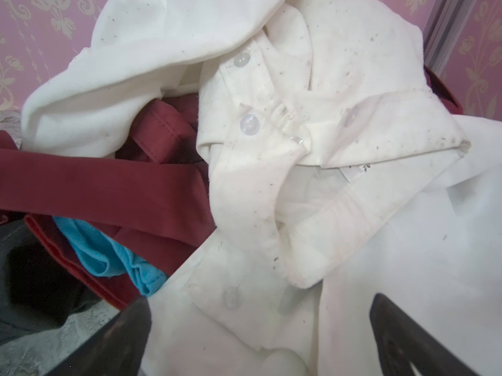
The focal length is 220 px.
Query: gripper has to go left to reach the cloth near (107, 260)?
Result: yes
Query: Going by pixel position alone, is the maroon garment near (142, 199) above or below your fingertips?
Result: above
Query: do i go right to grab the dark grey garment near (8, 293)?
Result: no
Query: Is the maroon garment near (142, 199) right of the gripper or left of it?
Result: left
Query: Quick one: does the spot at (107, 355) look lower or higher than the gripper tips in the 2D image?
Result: lower
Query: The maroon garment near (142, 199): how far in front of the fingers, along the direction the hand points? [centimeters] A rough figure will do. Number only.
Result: 4
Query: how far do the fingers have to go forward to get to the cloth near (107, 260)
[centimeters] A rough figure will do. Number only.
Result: 3
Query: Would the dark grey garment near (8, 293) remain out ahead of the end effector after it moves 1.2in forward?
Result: no
